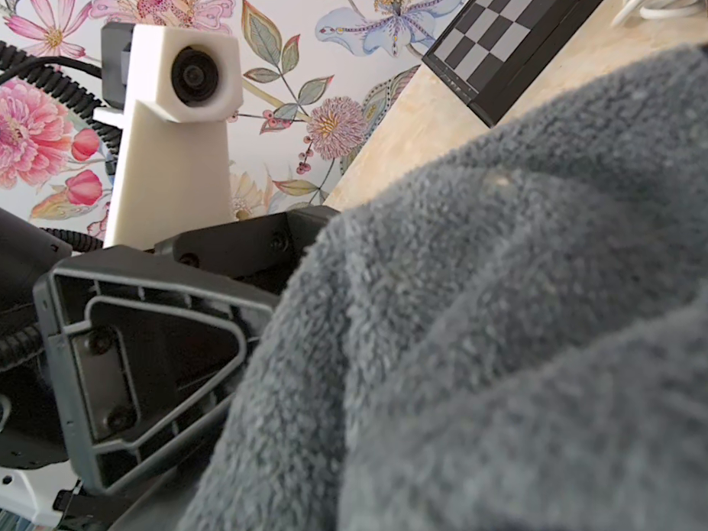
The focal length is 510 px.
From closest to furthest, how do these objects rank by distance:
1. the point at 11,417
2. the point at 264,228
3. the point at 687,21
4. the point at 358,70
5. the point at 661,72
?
the point at 661,72, the point at 264,228, the point at 11,417, the point at 687,21, the point at 358,70

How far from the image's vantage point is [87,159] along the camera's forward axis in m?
0.68

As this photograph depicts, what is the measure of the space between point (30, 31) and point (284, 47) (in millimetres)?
278

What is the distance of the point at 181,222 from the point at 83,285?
0.06 m

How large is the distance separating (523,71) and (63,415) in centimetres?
42.2

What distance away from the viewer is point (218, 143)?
213mm

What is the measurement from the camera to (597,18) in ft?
1.36

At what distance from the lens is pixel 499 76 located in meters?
0.45

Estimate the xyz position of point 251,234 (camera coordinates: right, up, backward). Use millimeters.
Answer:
(-38, 13, -210)

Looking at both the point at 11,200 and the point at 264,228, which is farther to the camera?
the point at 11,200

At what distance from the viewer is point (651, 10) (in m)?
0.33

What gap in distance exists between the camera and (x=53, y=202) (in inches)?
27.28

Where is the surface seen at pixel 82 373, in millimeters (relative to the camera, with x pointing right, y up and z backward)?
(-72, -26, -159)

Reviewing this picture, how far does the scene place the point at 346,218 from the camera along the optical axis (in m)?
0.07

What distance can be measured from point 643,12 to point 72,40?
2.010ft

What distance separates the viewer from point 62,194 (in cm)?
69.0

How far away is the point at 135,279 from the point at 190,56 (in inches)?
3.29

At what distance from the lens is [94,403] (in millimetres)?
160

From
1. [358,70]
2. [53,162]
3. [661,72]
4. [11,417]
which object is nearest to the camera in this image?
[661,72]

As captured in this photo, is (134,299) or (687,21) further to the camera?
(687,21)

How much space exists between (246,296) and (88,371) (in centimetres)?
5.6

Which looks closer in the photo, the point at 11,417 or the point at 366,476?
the point at 366,476

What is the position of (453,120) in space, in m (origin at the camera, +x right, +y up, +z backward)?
(0.113, 0.152, -0.547)
